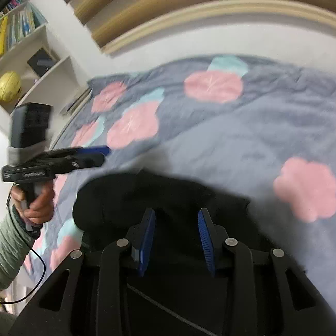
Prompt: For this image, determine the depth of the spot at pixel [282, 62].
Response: 36.9 centimeters.

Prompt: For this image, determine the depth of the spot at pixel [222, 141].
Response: 37.5 centimeters.

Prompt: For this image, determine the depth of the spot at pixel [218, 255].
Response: 7.0 centimeters.

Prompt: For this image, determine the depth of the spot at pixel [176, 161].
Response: 40.4 centimeters.

